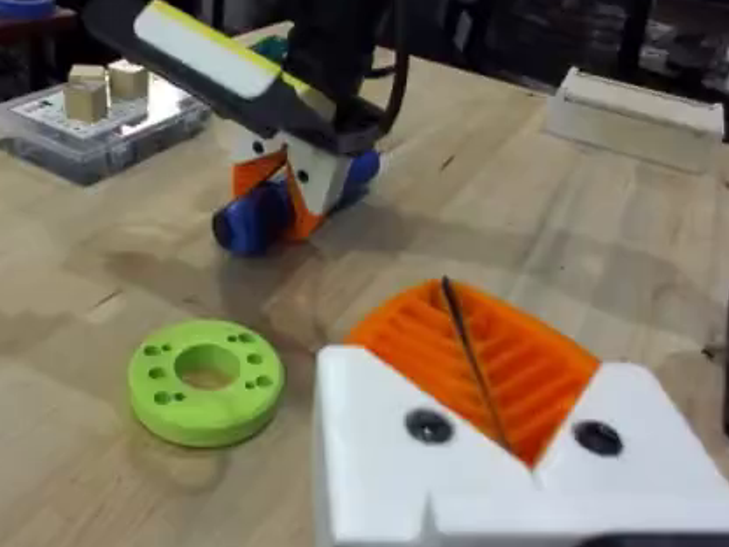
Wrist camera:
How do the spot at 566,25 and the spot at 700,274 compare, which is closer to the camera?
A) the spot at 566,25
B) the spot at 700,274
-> B) the spot at 700,274
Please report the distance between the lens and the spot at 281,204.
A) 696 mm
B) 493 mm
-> B) 493 mm
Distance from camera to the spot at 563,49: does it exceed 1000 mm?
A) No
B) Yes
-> B) Yes
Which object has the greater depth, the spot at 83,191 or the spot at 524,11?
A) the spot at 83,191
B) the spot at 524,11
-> B) the spot at 524,11
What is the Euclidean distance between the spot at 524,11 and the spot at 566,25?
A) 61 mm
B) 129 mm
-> B) 129 mm
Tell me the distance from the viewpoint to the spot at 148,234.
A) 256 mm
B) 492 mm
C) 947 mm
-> B) 492 mm
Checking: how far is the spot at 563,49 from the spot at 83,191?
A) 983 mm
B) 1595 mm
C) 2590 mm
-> B) 1595 mm
